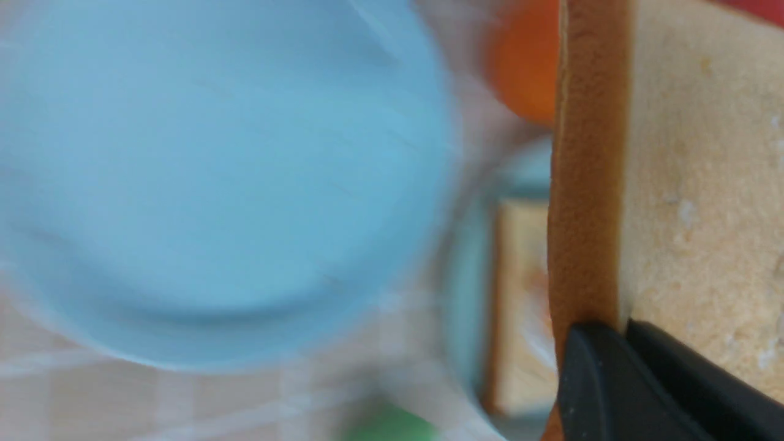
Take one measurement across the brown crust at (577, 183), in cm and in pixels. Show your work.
Physical size: about 1.3 cm
Endpoints: (551, 182), (624, 185)
Apparent size = sqrt((624 - 551)^2 + (185 - 182)^2) = 73 px
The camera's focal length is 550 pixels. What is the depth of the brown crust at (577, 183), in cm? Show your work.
Depth = focal length * physical size / apparent size = 550 * 1.3 / 73 = 9.8 cm
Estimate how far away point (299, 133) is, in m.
0.246
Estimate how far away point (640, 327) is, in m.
0.113
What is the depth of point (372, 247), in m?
0.260
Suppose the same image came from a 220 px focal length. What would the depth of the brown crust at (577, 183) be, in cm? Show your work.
Depth = focal length * physical size / apparent size = 220 * 1.3 / 73 = 3.9 cm
